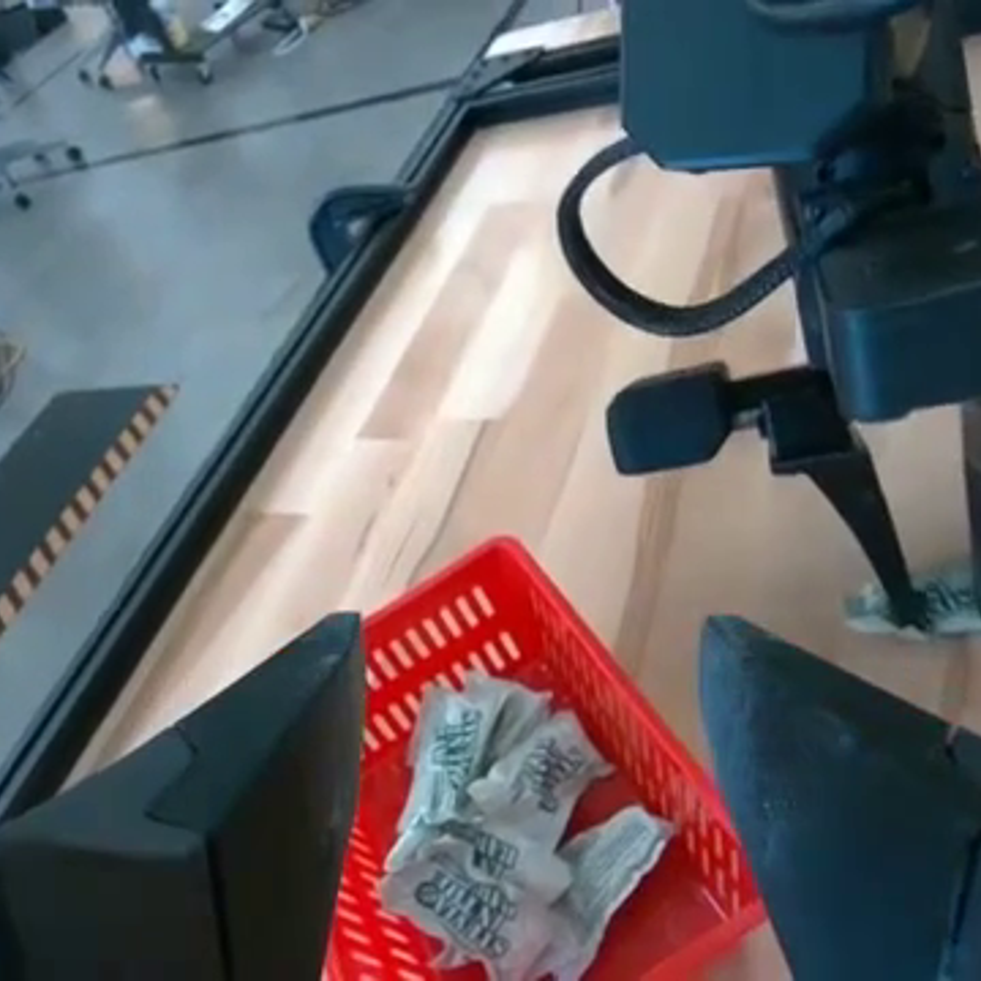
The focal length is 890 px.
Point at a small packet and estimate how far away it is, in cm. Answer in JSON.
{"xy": [530, 791], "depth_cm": 27.4}
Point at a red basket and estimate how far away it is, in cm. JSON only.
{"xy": [486, 617], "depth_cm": 32.4}
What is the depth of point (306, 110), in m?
3.41
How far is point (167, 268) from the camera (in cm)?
291.5
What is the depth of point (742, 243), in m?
0.47
